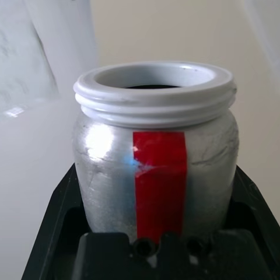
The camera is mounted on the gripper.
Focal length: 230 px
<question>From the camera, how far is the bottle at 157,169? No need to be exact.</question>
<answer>6 cm</answer>
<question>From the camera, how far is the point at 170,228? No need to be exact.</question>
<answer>7 cm</answer>
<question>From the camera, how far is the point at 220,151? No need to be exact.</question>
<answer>7 cm</answer>
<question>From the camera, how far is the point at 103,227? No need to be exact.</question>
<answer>8 cm</answer>
